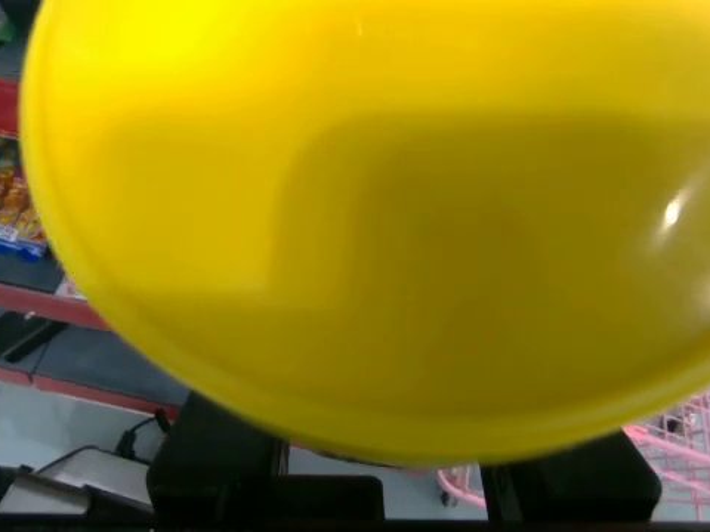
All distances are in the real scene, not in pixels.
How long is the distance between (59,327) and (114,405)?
8.44 inches

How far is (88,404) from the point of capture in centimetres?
106.9

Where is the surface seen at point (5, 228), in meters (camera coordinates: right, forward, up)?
(-0.518, 0.688, 0.055)

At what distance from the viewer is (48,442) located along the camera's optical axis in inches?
40.80

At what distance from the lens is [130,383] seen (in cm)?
102.5

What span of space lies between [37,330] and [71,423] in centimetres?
22.4

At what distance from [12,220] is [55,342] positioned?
1.481ft

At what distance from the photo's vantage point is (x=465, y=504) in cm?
101.7

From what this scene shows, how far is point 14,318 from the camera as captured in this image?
3.336 ft

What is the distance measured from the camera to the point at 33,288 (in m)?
0.679

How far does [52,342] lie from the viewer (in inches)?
41.08

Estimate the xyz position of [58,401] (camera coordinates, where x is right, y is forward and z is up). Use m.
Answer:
(-0.678, 1.067, -0.310)

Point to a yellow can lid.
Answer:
[411, 207]

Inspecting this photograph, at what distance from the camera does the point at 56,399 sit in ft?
3.504
